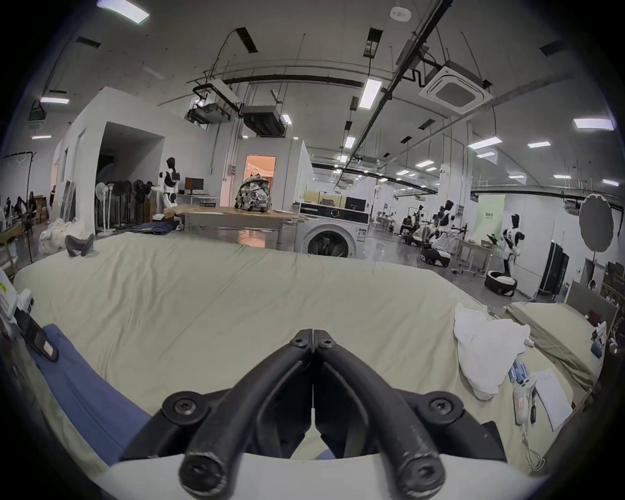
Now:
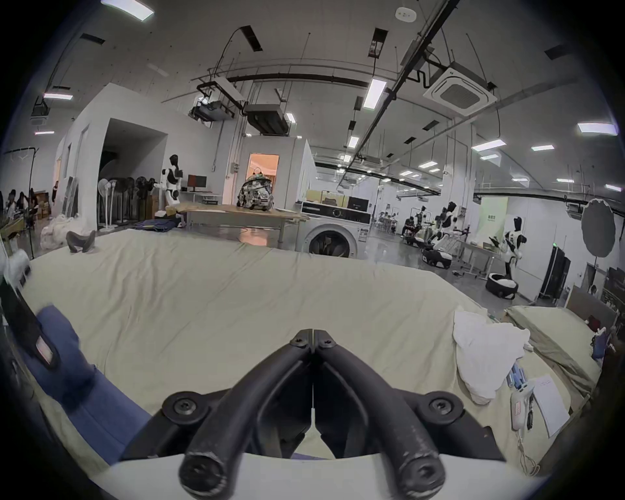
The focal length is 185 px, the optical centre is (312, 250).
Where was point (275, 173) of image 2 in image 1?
[272, 175]
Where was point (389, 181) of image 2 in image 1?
[386, 180]
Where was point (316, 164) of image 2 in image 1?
[313, 165]
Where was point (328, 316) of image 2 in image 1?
[329, 315]
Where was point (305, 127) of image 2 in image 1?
[301, 128]
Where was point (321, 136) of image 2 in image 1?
[318, 136]
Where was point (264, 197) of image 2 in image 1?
[262, 198]
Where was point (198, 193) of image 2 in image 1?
[195, 195]
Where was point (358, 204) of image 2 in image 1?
[355, 204]
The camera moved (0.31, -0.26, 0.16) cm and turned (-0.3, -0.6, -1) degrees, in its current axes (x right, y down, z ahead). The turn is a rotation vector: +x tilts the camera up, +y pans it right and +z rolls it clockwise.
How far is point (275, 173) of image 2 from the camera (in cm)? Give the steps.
Same point in image 1: (272, 175)
Lens distortion: small
Without the rotation = (272, 175) rotated by (0.3, 0.6, 1) degrees = (275, 173)
Shift in x = 275 - 275 = 0 px, too small to triangulate
Depth ≈ 615.3 cm
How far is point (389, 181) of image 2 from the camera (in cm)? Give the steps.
Same point in image 1: (386, 180)
Lens distortion: too large to triangulate
Depth ≈ 724.5 cm
